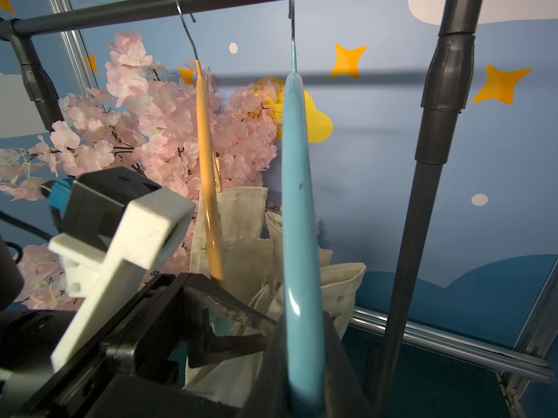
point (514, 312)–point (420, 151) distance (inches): 21.7
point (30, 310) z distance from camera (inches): 6.9
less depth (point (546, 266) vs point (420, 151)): point (420, 151)
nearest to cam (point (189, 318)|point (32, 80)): point (189, 318)
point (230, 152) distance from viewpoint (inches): 18.7
